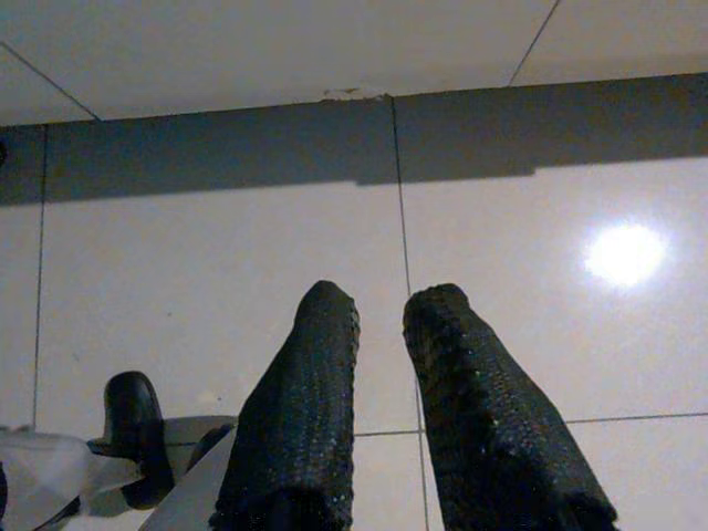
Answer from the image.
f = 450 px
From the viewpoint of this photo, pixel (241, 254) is 0.676 metres away.
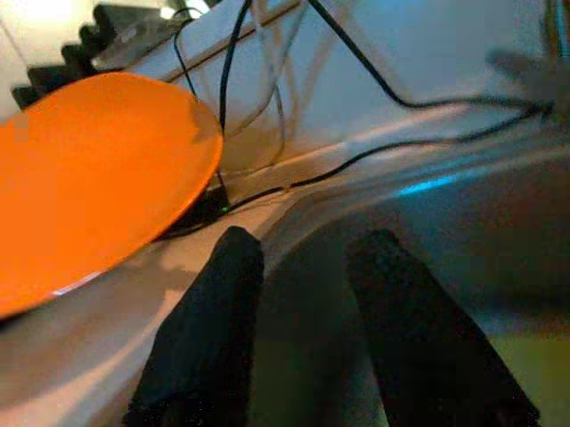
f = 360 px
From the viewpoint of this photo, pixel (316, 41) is 0.386 metres away.
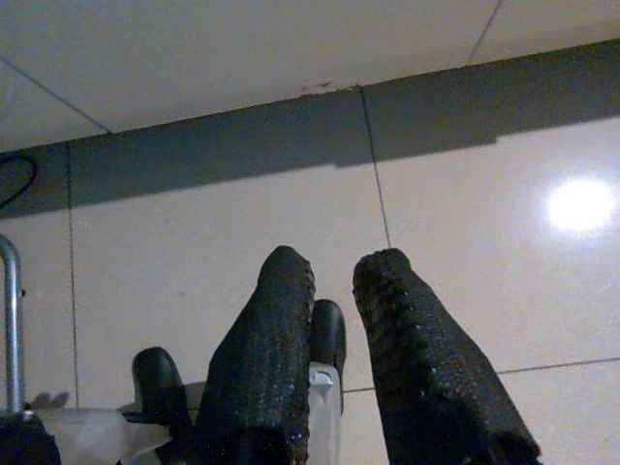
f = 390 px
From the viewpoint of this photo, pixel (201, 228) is 0.687 metres away.
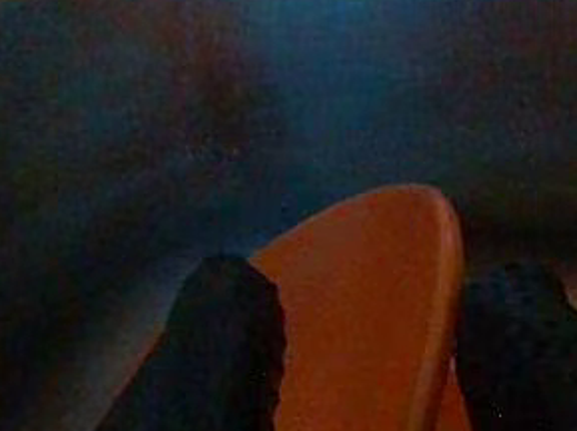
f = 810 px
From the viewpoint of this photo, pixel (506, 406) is 0.078 metres away.
